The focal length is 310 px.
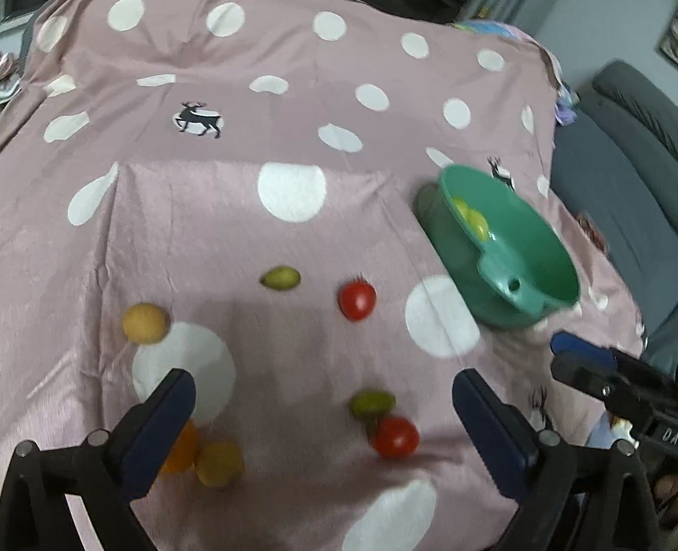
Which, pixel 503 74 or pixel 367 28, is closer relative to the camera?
pixel 367 28

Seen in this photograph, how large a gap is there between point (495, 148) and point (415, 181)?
0.40m

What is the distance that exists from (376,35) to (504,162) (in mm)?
400

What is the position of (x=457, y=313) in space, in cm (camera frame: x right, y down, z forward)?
(9.8, 3.1, 24.4)

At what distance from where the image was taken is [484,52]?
55.9 cm

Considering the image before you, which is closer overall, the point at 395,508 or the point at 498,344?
the point at 395,508

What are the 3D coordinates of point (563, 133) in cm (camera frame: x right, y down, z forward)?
(68.3, -43.3, 69.0)

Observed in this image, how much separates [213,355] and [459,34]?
2.718 ft

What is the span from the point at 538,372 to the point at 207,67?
0.68 m

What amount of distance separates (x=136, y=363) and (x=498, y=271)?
10.52 inches

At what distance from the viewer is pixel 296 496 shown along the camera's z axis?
0.439 feet

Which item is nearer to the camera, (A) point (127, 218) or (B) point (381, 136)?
(A) point (127, 218)

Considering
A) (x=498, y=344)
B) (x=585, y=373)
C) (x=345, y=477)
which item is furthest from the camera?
(x=498, y=344)

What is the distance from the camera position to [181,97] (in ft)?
1.20

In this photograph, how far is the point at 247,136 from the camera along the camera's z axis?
1.146 ft

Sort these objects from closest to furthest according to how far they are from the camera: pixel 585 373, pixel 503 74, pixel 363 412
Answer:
pixel 585 373
pixel 363 412
pixel 503 74

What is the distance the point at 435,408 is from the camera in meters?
0.20

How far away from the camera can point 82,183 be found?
216 mm

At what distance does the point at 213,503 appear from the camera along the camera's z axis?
0.12m

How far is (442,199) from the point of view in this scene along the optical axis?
0.27 m

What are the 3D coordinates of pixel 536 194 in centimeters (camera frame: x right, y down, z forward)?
(48.7, -20.0, 64.0)

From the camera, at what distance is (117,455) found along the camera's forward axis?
0.05 m

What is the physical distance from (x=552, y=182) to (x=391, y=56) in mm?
533
